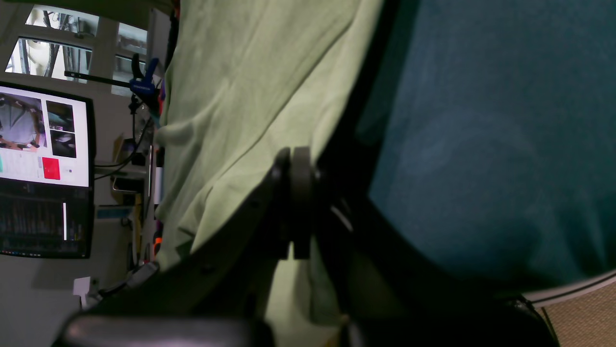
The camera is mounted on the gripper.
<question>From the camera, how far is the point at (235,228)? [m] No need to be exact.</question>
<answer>0.07</answer>
